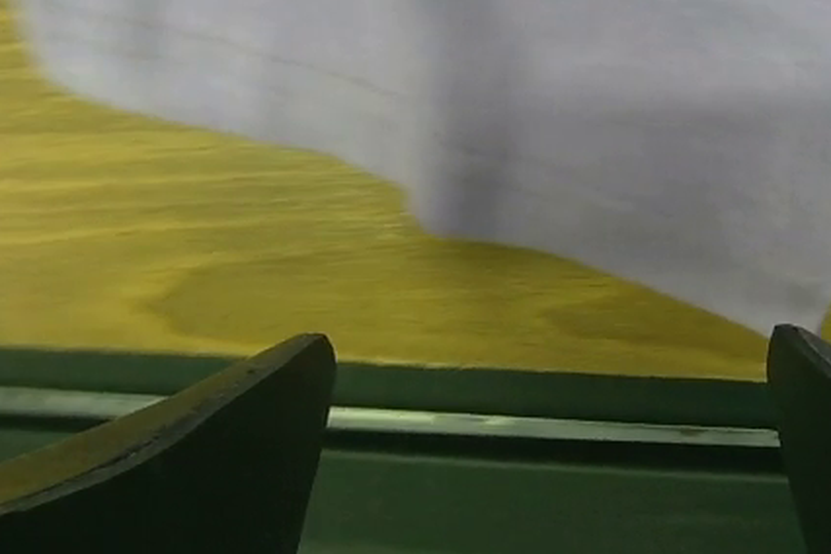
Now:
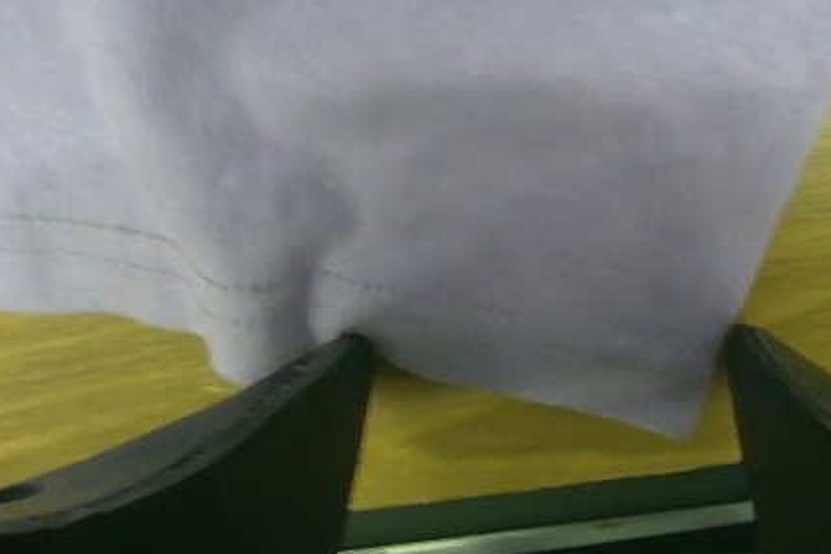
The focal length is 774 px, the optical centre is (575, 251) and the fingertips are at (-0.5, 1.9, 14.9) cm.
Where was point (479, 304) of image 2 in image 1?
[641, 201]
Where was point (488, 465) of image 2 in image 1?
[608, 346]
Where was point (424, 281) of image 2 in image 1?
[602, 177]
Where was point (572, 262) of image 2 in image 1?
[728, 183]
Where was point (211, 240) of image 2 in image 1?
[436, 104]
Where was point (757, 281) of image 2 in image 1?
out of view
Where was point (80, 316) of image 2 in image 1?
[298, 152]
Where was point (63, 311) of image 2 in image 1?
[285, 144]
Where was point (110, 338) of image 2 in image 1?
[316, 176]
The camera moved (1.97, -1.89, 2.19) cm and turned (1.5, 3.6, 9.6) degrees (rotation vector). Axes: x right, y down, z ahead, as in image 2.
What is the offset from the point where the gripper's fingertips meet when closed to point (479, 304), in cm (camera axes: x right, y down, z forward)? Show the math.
Match in image 1: (641, 201)
Lens distortion: small
Without the rotation = (641, 201) rotated by (-1.5, -3.6, -9.6) degrees = (585, 215)
Parallax in x = 585 - 479 = 106 px
Pixels from centre = 585 - 575 = 10 px
Depth = (focal length * move right - pixels from centre * move ahead) / parallax = (774 * 1.97 - 10 * 2.19) / 106 = (1524.78 - 21.9) / 106 = 1502.88 / 106 = 14.2 cm
Right of the camera = (x - centre x) * depth / focal length = (479 - 575) * 14.2 / 774 = -1.8 cm
Down from the camera = (y - centre y) * depth / focal length = (304 - 251) * 14.2 / 774 = 1.0 cm
From the fingertips = (right, down, depth) - fingertips = (-1.8, 1.0, 14.2) - (-0.5, 1.9, 14.9) = (-1.3, -0.9, -0.7) cm
Between the fingers? maybe
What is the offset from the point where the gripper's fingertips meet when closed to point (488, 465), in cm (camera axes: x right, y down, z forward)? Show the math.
Match in image 1: (608, 346)
Lens distortion: small
Without the rotation = (608, 346) rotated by (-1.5, -3.6, -9.6) degrees = (577, 364)
Parallax in y = 364 - 465 = -101 px
Pixels from centre = 364 - 251 = 113 px
Depth = (focal length * move down - pixels from centre * move ahead) / parallax = (774 * (-1.89) - 113 * 2.19) / (-101) = (-1462.86 - 247.47) / (-101) = -1710.33 / (-101) = 16.9 cm
Right of the camera = (x - centre x) * depth / focal length = (488 - 575) * 16.9 / 774 = -1.9 cm
Down from the camera = (y - centre y) * depth / focal length = (465 - 251) * 16.9 / 774 = 4.7 cm
From the fingertips = (right, down, depth) - fingertips = (-1.9, 4.7, 16.9) - (-0.5, 1.9, 14.9) = (-1.4, 2.8, 2.0) cm
Between the fingers? no
